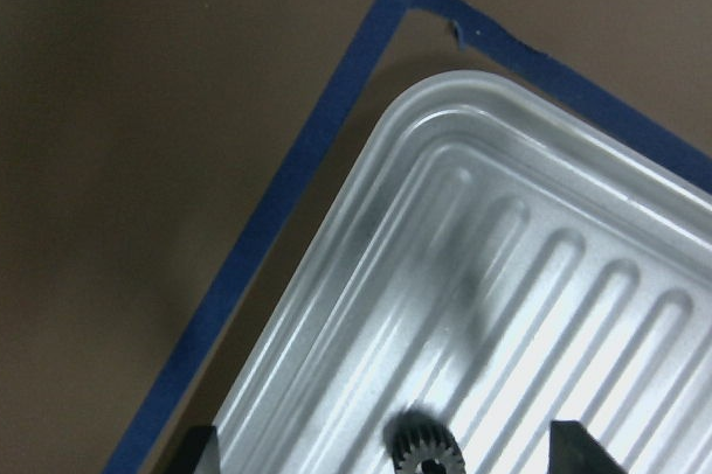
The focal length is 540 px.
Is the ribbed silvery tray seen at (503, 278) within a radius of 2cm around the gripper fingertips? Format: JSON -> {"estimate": false}
